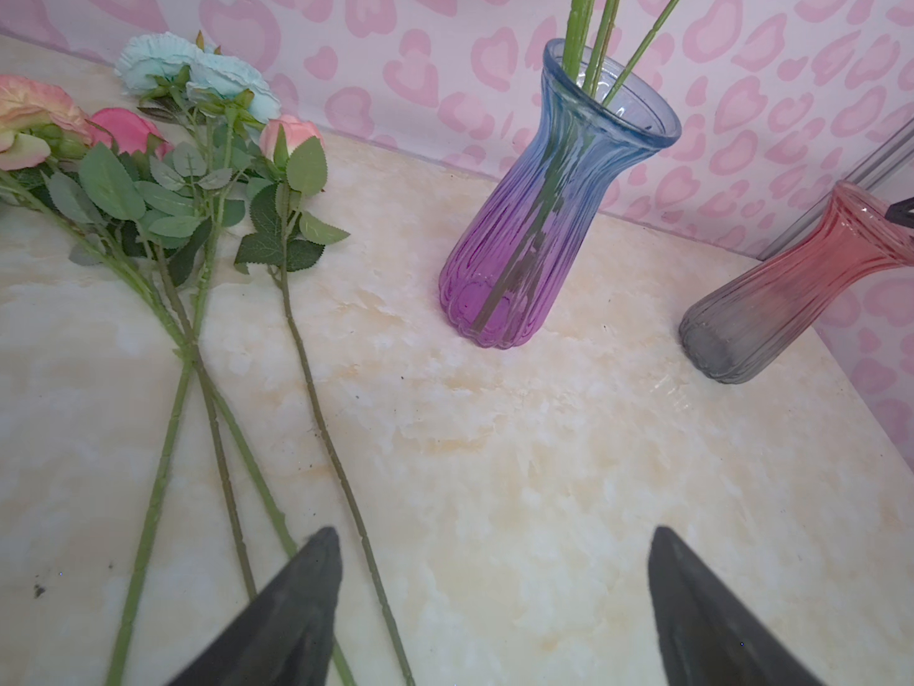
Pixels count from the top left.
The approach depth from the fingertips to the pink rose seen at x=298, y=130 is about 0.360 metres.
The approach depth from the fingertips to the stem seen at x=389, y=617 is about 0.082 metres.
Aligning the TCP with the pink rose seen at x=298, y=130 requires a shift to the left.
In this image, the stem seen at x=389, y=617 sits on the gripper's left.
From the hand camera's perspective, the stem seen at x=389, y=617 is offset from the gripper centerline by 0.168 metres down.
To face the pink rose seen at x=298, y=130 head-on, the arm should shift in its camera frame up.
